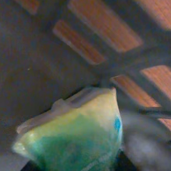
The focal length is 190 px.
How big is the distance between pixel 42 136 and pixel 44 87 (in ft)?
0.108

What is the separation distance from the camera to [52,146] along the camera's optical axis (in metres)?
0.076

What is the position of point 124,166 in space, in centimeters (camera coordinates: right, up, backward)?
(1.5, -3.1, -7.1)

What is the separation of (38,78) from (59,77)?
11 millimetres

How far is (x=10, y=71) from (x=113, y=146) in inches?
2.49

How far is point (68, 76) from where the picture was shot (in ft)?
0.342

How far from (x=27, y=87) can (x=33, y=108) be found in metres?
0.012

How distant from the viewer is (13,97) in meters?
0.098

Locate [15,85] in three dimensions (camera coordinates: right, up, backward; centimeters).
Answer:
(-3.7, 0.0, -9.9)

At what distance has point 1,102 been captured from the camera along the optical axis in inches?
3.81

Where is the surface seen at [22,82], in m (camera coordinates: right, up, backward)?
(-0.033, 0.001, -0.100)

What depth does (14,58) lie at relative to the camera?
98 millimetres

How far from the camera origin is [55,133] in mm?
78

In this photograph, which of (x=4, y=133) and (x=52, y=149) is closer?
(x=52, y=149)

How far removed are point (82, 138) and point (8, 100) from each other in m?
0.046

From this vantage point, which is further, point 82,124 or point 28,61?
point 28,61

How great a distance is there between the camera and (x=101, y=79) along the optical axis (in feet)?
0.337

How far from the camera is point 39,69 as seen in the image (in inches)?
4.03

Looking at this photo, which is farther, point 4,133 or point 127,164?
point 4,133

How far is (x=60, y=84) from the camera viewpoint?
4.15 inches

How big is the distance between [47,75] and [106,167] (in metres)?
0.056
